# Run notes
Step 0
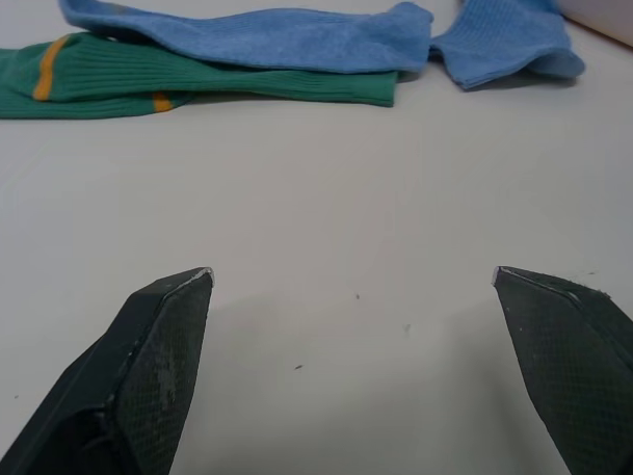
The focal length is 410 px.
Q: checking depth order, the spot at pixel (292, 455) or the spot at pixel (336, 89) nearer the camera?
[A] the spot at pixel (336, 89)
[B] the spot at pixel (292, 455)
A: B
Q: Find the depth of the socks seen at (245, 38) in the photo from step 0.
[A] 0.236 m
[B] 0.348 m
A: A
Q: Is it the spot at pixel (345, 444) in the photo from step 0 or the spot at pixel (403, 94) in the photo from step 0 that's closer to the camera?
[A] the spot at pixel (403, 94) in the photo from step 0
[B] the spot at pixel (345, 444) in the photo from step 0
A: B
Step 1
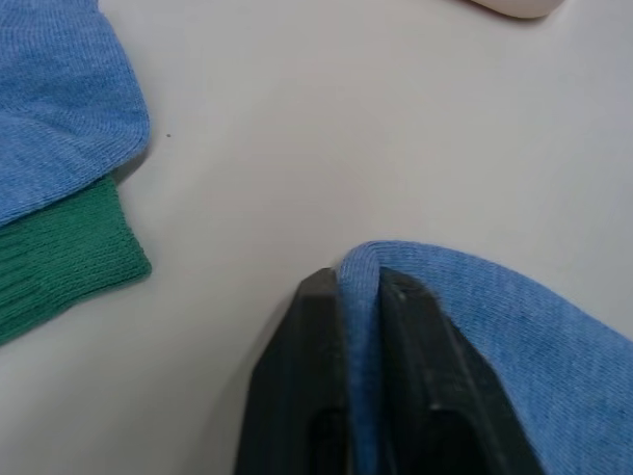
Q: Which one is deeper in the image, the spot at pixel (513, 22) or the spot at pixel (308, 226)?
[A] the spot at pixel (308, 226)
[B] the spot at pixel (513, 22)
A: B
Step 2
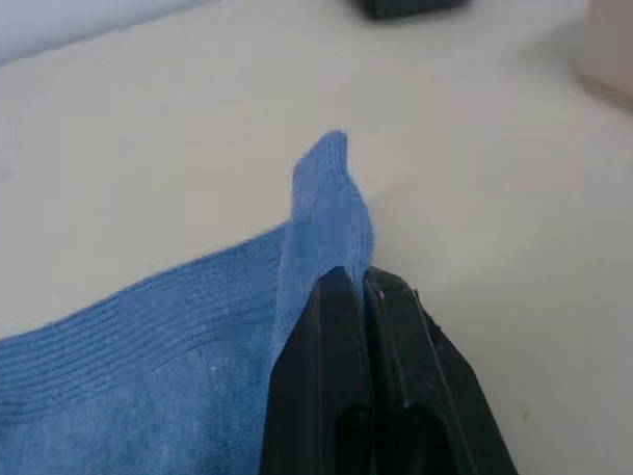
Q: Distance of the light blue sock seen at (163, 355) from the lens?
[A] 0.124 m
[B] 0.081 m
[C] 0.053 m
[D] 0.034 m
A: A
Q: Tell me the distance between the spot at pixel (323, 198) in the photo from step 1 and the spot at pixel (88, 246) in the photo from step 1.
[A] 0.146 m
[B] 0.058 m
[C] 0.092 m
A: B
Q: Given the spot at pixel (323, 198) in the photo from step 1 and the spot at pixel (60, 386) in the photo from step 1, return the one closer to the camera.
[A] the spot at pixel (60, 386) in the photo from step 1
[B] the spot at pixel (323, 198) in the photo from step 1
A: A
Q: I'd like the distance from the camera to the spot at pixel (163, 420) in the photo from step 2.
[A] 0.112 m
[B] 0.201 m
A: A
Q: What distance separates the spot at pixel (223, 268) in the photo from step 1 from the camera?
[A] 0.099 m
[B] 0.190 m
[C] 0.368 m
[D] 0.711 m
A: A
